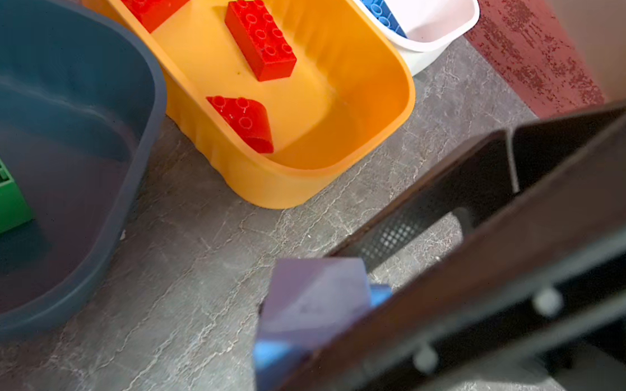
Question: Which one is less deep in the scene, the spot at pixel column 58, row 130 or the spot at pixel column 506, row 33?
Answer: spot at pixel column 58, row 130

Question: Which has more distance from the camera: the spot at pixel column 4, row 85 or the spot at pixel column 292, row 79?
Answer: spot at pixel column 292, row 79

Question: Distance between the spot at pixel column 58, row 130 and the spot at pixel column 292, row 79 please
In cm, please. A rough figure will do.
Answer: 18

Question: Could you check if the spot at pixel column 143, row 154 is closer to the camera than 50 cm? (yes/no)
Answer: Yes.

Question: Say how far the spot at pixel column 156, row 130 is from the spot at pixel column 210, row 372. In cm, please. A rough figure will do.
Answer: 13

Question: From the camera, how far is the spot at pixel column 210, row 372? In cm, please. A rough figure will do.
Answer: 21

Question: Estimate the camera's range to the spot at pixel column 156, row 130. In cm, please. A rough figure will do.
Answer: 20

